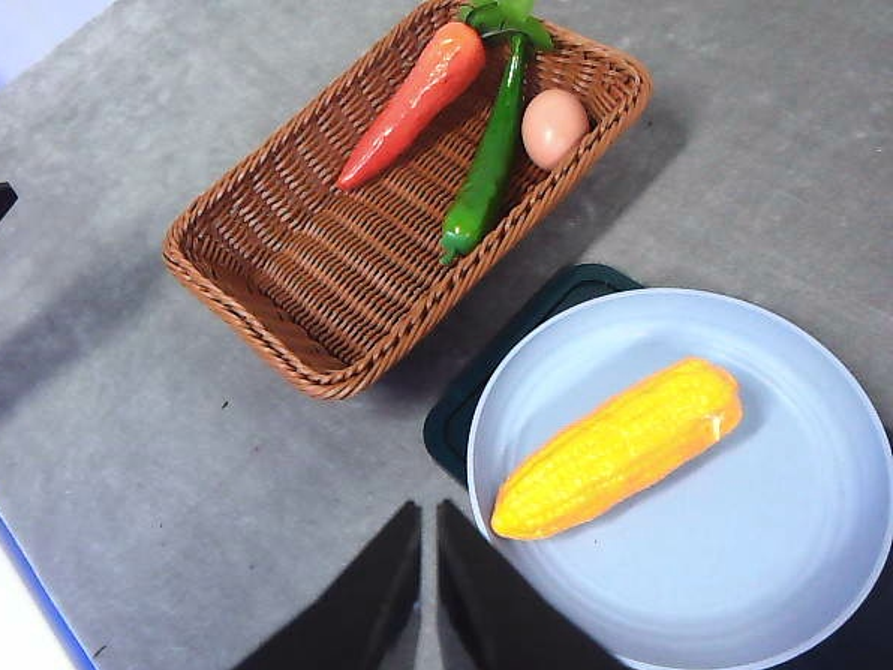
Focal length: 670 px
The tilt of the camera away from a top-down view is 32 degrees.
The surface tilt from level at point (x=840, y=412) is 51 degrees.
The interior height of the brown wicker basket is 52 millimeters.
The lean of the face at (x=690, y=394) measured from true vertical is 82 degrees.
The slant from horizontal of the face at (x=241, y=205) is 74 degrees.
